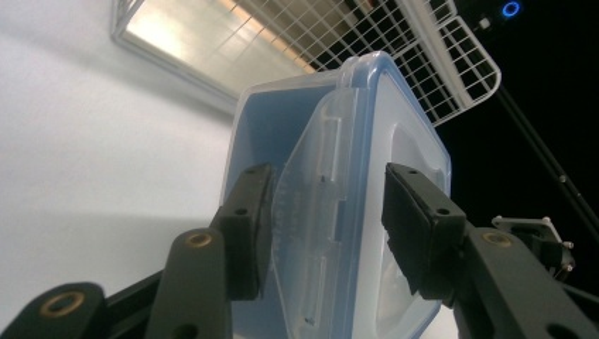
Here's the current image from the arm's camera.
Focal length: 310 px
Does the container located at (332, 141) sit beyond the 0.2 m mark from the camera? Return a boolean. false
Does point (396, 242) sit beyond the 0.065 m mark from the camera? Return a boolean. true
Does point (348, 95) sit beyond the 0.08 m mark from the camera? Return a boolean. true
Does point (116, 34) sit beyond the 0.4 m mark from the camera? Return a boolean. false
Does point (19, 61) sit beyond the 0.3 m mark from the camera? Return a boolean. false
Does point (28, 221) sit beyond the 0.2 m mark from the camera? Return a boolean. false
